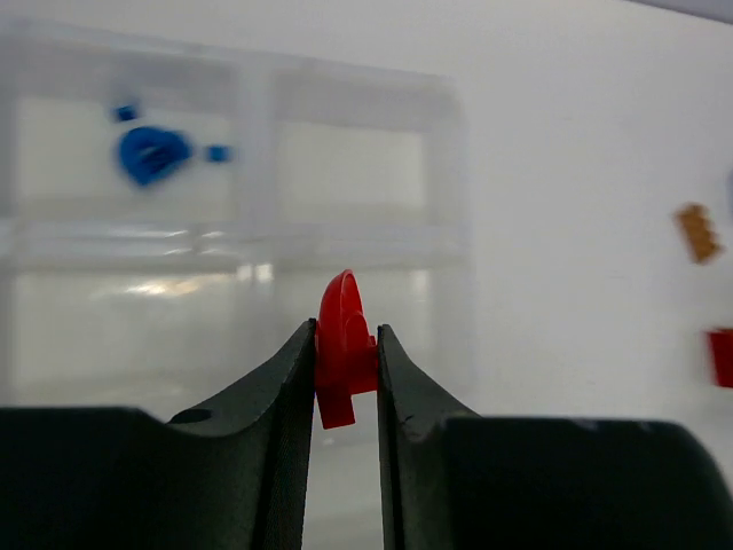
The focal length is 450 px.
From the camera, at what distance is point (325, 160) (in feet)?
1.22

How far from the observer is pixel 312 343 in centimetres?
13.4

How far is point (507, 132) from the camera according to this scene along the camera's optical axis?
0.43 metres

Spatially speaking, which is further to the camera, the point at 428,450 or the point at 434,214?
the point at 434,214

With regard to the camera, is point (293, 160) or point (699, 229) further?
point (699, 229)

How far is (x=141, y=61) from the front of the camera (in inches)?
10.52

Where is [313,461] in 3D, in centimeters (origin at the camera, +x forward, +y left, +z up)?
(35.1, 4.1, -14.4)

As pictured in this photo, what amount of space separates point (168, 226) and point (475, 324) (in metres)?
0.27

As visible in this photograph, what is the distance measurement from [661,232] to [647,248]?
2.9 cm

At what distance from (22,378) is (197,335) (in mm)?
112

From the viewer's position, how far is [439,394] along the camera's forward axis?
0.289 feet

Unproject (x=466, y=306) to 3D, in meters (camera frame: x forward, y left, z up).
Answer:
(0.405, -0.092, -0.026)

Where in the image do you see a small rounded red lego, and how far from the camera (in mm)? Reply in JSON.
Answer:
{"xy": [341, 359], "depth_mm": 135}

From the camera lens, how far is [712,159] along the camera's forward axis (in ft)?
1.72

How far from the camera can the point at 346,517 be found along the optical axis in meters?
0.36

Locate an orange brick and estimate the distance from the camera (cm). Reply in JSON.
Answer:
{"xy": [698, 233], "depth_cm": 49.8}

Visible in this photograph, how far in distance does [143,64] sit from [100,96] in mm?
64

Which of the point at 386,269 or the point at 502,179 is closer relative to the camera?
the point at 386,269

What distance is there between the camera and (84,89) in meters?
0.30
